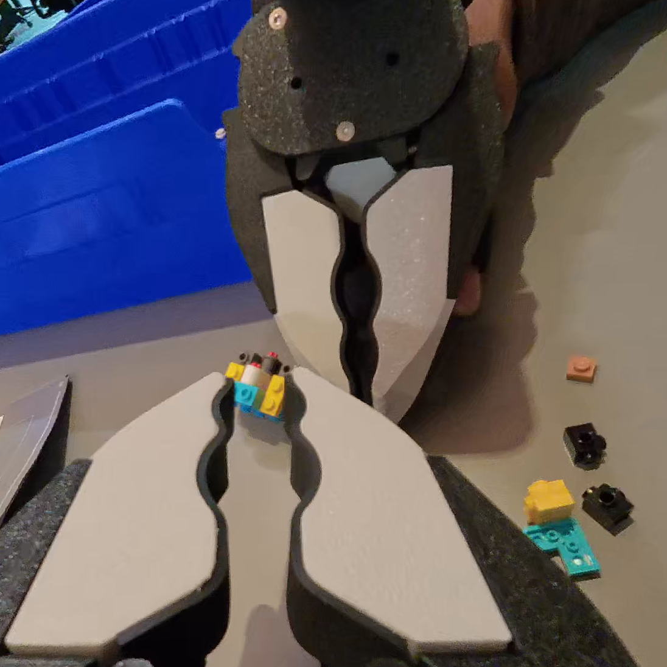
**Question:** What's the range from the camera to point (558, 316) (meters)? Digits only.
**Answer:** 0.210

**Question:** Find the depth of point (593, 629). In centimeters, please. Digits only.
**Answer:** 6.5

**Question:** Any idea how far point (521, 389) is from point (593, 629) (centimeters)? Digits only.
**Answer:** 13.2

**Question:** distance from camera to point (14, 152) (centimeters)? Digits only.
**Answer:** 42.9

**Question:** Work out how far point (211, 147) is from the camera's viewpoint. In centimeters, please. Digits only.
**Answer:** 21.4

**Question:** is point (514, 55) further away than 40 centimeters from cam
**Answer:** no

